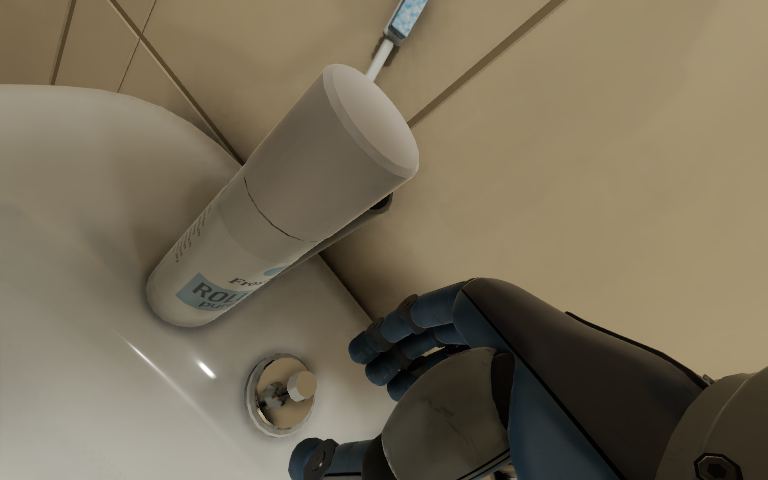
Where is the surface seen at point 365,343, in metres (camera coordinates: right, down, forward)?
(-0.009, 0.050, 0.155)

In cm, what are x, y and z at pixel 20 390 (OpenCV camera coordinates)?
(-18.5, 7.7, 16.4)

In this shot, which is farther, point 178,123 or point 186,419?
point 178,123

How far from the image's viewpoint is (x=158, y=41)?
25.2 centimetres

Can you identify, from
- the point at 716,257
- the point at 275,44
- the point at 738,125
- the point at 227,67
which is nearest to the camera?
the point at 738,125

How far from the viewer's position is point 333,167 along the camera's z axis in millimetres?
94

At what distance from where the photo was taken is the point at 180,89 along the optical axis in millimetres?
264

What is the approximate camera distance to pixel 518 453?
0.062 m

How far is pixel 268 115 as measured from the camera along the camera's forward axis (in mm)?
244

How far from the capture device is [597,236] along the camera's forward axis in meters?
0.197

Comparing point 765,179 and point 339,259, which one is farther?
point 339,259

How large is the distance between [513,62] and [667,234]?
0.130 metres

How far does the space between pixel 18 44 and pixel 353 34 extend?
35.3cm

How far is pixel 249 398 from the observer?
17.6 centimetres

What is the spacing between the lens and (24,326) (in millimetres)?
148

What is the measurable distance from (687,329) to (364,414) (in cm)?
21.6

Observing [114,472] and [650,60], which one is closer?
[650,60]

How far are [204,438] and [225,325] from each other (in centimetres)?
5.7

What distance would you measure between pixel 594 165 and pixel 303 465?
201mm

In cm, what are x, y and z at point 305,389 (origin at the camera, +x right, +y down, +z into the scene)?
(-4.3, 8.2, 17.8)

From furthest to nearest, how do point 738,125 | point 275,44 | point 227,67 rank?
point 227,67
point 275,44
point 738,125

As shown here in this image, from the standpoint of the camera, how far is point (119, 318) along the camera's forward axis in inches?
6.12

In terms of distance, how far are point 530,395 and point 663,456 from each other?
0.021 metres
